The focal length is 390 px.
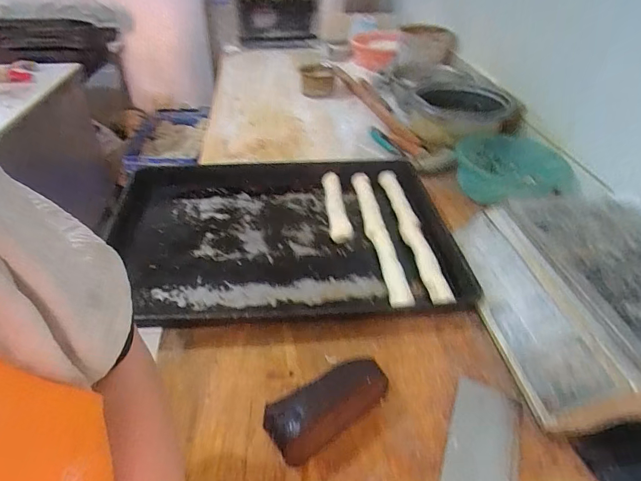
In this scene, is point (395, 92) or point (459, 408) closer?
point (459, 408)

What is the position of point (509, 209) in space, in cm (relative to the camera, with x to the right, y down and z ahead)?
(33.0, -5.5, 72.2)

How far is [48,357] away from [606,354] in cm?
56.8

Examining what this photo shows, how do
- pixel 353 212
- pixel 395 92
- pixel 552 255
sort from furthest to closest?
pixel 395 92 → pixel 353 212 → pixel 552 255

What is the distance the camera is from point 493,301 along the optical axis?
605mm

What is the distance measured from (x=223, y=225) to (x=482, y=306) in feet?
1.633

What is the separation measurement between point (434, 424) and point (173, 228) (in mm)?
565

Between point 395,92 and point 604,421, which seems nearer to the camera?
point 604,421

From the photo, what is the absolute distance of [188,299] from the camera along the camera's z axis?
0.626 metres

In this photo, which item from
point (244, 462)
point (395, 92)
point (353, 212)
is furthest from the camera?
point (395, 92)

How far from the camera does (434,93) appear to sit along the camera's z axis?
1.377 m

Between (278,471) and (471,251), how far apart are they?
46.4 cm

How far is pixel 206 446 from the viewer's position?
0.457 metres

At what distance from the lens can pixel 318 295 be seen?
65.3 cm

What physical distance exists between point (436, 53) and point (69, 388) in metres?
1.938

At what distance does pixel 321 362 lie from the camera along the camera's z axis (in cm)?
55.3

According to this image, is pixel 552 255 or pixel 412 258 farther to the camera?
pixel 412 258

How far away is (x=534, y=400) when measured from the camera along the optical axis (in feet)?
1.661

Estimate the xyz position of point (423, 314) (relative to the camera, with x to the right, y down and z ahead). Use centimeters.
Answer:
(15.9, 11.6, 63.1)

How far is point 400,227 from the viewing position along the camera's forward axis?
2.716ft

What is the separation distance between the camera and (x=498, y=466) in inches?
18.28

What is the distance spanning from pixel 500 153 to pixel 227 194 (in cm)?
69.2

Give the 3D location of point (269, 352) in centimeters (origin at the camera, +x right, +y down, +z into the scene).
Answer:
(-7.5, 16.2, 56.2)
